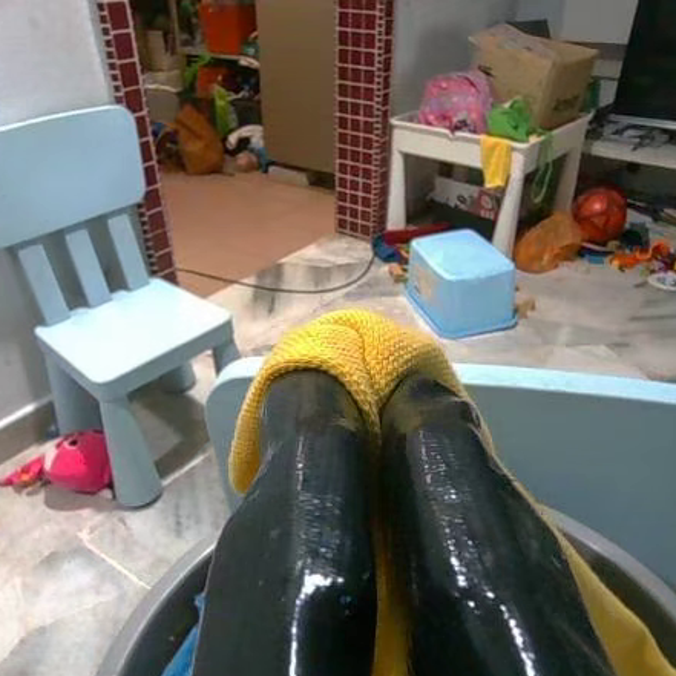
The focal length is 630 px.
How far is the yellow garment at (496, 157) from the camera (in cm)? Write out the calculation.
Actual size ≈ 13.0 cm
Opposite edges: (496, 137), (496, 186)
Size in pixels = 186 - 137 = 49 px
Distance = focal length × actual size / size in pixels = 630 × 13.0 / 49 = 167.1 cm
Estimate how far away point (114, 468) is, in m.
1.14
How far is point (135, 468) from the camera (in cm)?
113.0
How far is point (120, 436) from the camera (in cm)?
109.4
